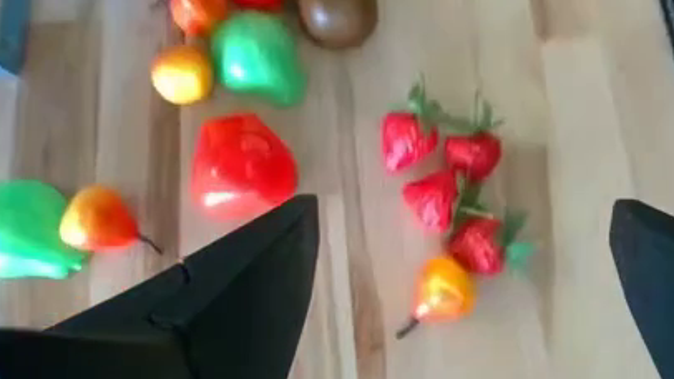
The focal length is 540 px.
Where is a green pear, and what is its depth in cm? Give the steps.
Position in the image: (253, 42)
Edges: (214, 59), (297, 59)
Size in pixels = 297 − 214 = 83 px
Actual size ≈ 4.5 cm
Depth = focal length × actual size / size in pixels = 540 × 4.5 / 83 = 29.3 cm
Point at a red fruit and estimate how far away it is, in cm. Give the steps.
Position in the image: (430, 193)
Edges: (426, 178), (445, 229)
Size in pixels = √((445 − 426)² + (229 − 178)²) = 54 px
Actual size ≈ 2.9 cm
Depth = focal length × actual size / size in pixels = 540 × 2.9 / 54 = 29.0 cm
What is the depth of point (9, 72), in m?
0.290
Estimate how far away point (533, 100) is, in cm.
33.5
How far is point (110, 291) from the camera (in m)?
0.274
